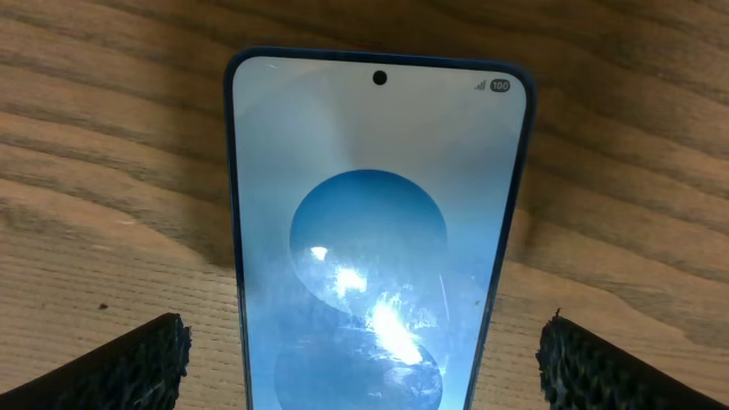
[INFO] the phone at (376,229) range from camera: 10.2 centimetres
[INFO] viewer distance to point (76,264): 11.8 centimetres
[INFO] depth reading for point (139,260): 11.7 centimetres
